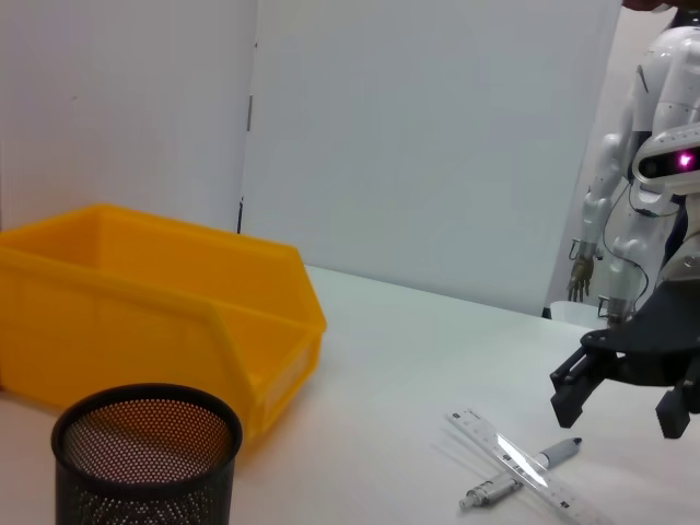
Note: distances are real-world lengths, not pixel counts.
Operator: distance from the spot at (115, 323) to the spot at (306, 394)?
Robot: ~18.0 centimeters
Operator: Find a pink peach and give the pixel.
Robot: No pink peach visible
Operator: Tell me if the pen @ (499, 487) is beyond 27 centimeters from the camera.
Robot: Yep
